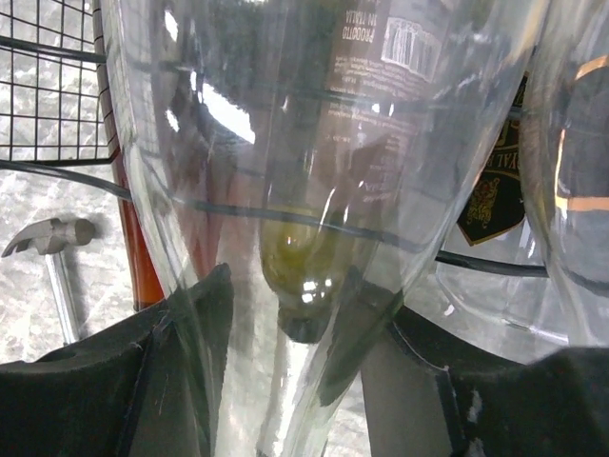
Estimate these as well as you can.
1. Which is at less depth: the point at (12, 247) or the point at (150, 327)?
The point at (150, 327)
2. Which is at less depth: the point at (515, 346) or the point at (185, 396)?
The point at (185, 396)
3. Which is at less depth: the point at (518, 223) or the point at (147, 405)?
The point at (147, 405)
